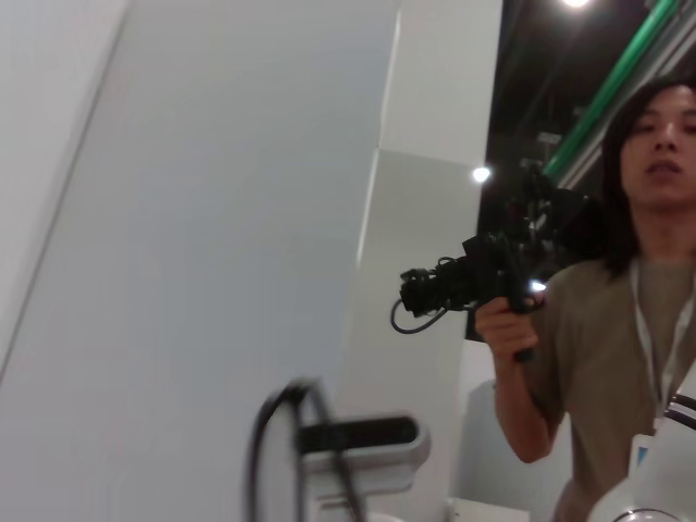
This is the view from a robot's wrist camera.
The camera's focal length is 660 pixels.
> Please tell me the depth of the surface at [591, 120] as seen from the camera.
Around 389 cm.
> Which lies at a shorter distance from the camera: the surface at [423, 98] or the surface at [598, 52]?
That's the surface at [423, 98].
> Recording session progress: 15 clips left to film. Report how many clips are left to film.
There are 15 clips left to film.
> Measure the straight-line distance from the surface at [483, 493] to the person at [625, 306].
Around 189 cm.
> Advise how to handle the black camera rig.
Hold it firmly by its grip.
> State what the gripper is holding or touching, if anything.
No gripper fingers are clearly visible, and nothing is seen being held by one.
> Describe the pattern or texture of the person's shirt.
Plain, solid brownish fabric
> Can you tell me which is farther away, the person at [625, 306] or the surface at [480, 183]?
The more distant is the surface at [480, 183].
